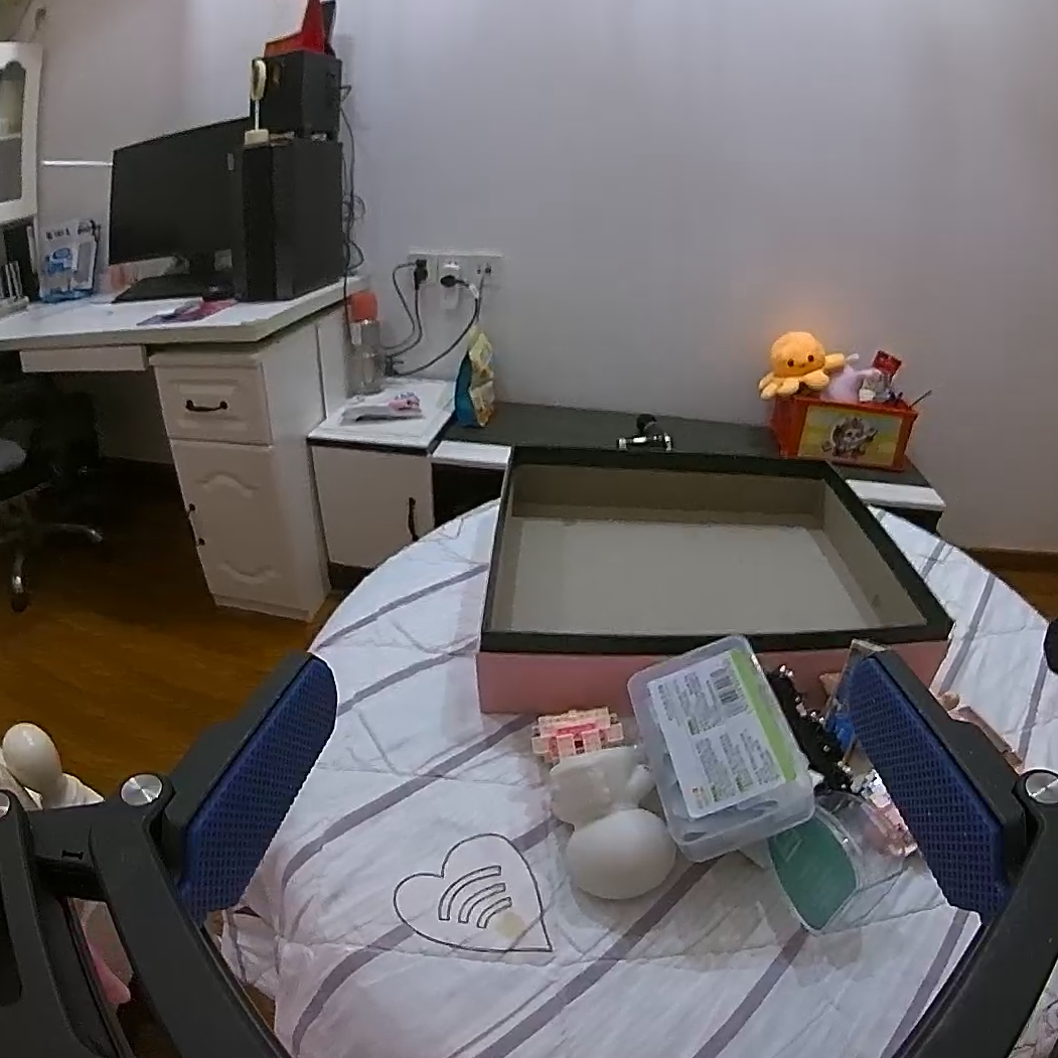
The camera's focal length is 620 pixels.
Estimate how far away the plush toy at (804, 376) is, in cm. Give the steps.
Real size: about 14.6 cm
Edges: (770, 354), (823, 389)
Apparent size = sqrt((823 - 770)^2 + (389 - 354)^2) = 64 px
Distance = focal length * real size / apparent size = 620 * 14.6 / 64 = 141.4 cm
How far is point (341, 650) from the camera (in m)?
0.352
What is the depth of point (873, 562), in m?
0.425
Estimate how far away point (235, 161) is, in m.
1.062
